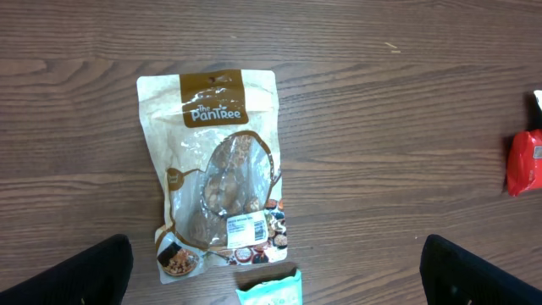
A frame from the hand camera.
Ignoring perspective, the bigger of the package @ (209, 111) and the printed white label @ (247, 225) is the package.
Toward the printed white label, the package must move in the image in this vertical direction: down.
